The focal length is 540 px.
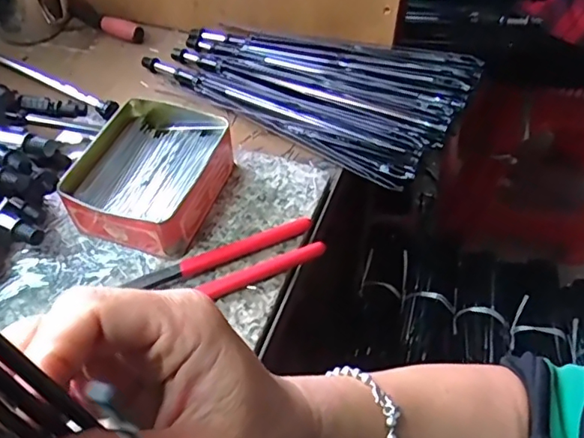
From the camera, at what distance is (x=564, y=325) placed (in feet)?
3.377

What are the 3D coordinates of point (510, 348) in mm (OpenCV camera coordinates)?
(409, 242, 1013)

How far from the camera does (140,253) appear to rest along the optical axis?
0.422 meters

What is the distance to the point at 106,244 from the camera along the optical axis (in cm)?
42.7

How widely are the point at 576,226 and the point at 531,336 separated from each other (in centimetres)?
53.9

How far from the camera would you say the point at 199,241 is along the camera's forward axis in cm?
43.2

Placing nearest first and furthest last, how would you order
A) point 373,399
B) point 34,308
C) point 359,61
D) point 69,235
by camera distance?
1. point 373,399
2. point 34,308
3. point 69,235
4. point 359,61

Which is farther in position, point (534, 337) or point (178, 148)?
point (534, 337)

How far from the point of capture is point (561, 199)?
1332mm

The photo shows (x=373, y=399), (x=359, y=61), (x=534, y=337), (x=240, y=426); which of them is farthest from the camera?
(x=534, y=337)

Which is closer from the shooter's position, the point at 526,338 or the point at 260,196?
the point at 260,196

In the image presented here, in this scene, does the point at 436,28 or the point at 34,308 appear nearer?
the point at 34,308

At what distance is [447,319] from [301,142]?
2.116ft

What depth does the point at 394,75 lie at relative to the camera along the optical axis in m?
0.513

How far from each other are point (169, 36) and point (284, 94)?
201mm

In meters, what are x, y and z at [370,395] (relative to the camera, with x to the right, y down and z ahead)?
(0.036, 0.081, 0.248)

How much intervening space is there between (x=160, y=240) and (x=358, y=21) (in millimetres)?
322

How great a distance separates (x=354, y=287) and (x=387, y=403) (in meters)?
0.806

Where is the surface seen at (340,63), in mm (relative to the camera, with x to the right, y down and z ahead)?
(48, -155, 537)

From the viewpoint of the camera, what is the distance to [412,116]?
0.482m

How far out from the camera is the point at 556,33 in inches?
33.07

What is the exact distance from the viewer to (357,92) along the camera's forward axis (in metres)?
0.511

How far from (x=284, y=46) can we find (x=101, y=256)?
11.46 inches
